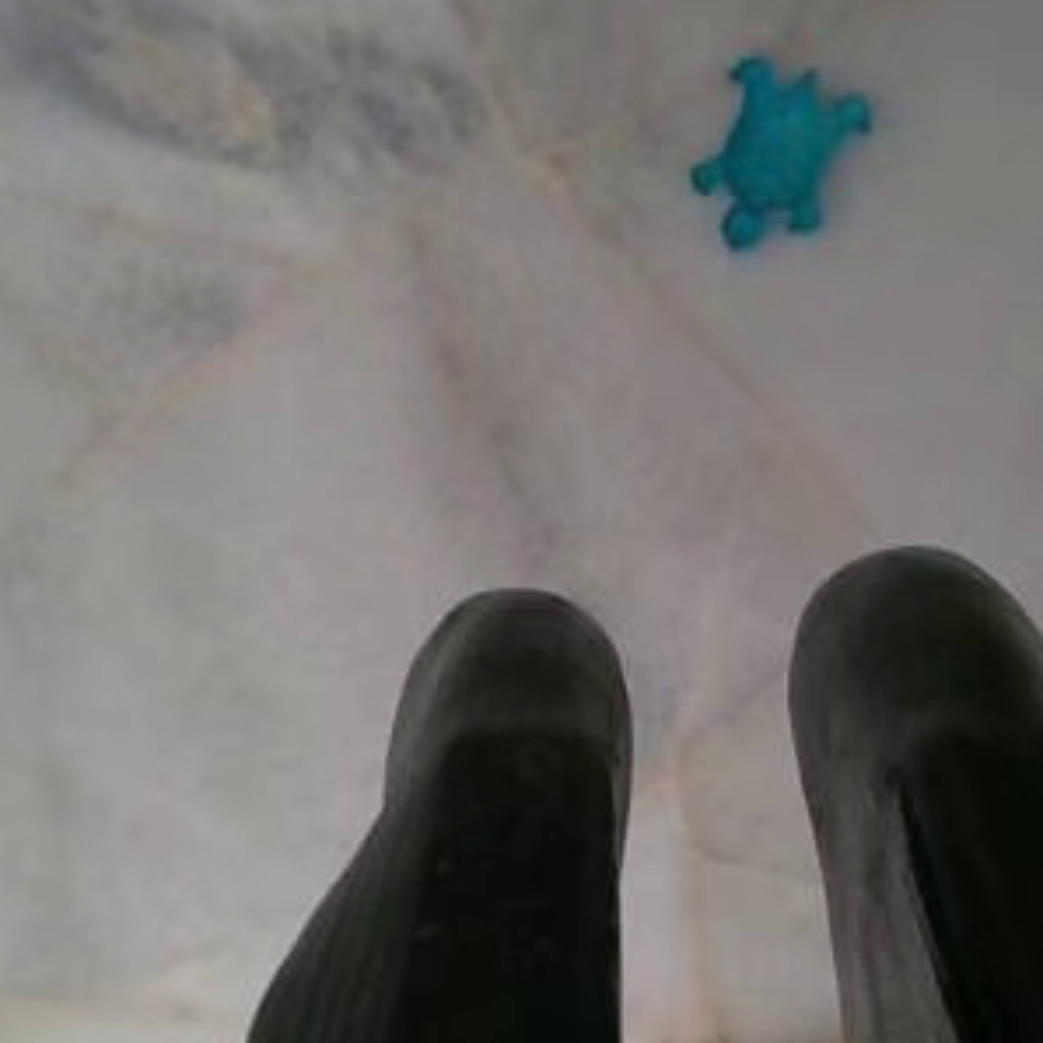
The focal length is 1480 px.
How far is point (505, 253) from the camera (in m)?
0.734
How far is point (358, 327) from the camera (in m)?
0.743
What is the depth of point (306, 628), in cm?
73.9
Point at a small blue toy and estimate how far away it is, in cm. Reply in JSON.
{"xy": [771, 166], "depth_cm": 70.8}
